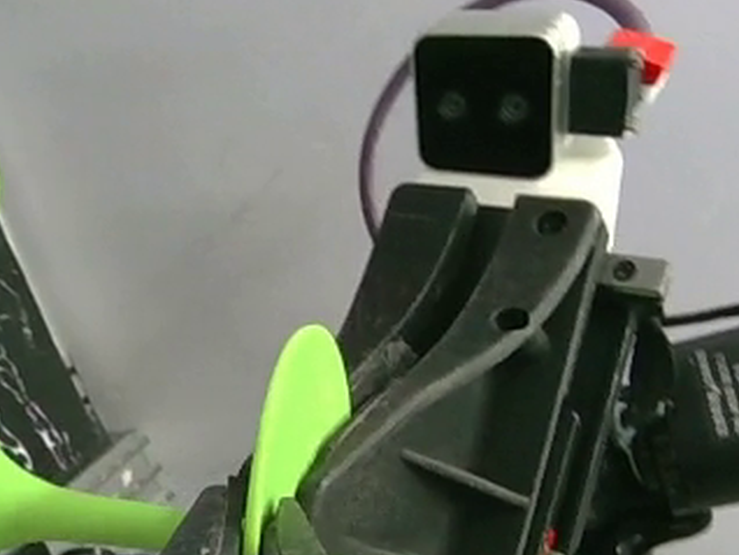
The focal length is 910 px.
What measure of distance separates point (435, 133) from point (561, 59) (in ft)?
0.133

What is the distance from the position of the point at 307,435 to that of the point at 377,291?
7.7 cm

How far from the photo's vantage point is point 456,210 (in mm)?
247

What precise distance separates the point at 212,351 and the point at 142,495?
0.148m

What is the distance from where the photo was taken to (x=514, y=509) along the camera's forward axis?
21.1 centimetres

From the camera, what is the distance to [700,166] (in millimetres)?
651

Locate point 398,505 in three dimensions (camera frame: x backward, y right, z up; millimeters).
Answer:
(-183, 6, -46)

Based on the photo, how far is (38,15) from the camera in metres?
0.731

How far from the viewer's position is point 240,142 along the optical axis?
725mm

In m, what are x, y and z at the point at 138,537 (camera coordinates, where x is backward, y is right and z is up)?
(-0.150, -0.040, -0.045)

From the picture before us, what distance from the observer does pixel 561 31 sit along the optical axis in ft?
0.862

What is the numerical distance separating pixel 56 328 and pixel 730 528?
0.572 meters

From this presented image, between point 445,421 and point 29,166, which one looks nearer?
point 445,421

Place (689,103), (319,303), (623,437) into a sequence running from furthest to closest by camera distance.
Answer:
(319,303) → (689,103) → (623,437)

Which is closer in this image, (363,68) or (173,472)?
(363,68)

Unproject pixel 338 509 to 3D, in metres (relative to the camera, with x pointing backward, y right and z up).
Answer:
(-0.163, -0.006, -0.042)

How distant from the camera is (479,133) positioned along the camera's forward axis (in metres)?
0.275

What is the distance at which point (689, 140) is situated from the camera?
0.647 metres

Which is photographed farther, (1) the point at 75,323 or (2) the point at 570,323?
(1) the point at 75,323

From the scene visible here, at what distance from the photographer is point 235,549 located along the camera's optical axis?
11.0 centimetres

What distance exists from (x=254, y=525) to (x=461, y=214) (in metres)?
0.140

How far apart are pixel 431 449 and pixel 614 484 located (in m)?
0.135

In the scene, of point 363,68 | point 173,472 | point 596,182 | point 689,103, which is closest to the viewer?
point 596,182
